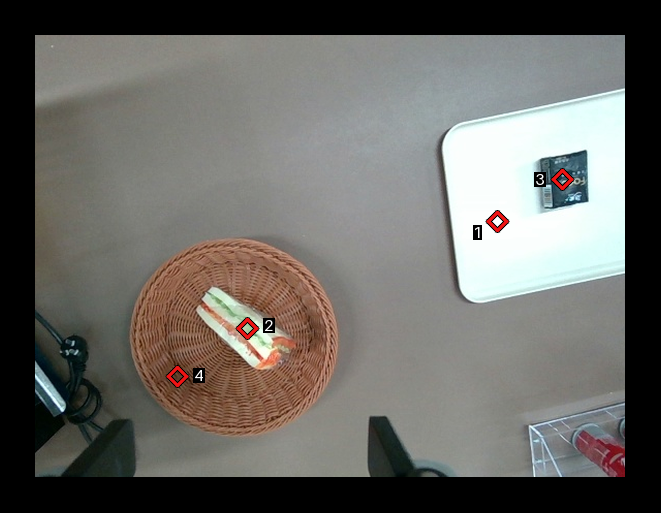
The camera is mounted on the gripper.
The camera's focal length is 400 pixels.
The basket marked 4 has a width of 294 millimeters.
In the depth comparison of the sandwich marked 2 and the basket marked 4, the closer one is the sandwich.
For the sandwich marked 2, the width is 59 millimeters.
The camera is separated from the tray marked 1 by 595 millimeters.
